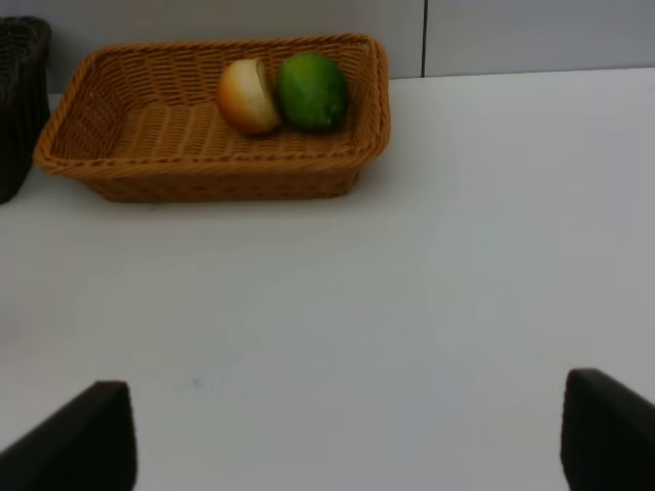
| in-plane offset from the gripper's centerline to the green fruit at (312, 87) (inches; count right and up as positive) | -0.6, 0.0 |
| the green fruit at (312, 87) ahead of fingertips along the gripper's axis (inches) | 17.2 |
